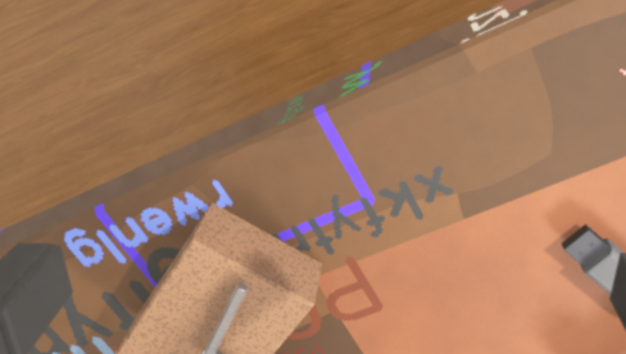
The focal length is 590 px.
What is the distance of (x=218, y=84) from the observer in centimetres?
111.5

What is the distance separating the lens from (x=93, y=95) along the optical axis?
1.159m

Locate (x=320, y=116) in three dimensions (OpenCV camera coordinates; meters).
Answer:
(0.003, -0.021, 0.205)

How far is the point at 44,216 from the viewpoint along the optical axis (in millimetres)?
263

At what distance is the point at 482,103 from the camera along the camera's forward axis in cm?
19.5

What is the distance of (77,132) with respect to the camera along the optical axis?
120.1 centimetres

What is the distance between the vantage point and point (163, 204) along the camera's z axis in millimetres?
230

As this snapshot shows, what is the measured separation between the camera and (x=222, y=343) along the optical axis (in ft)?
0.739

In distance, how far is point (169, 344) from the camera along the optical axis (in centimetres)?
22.8
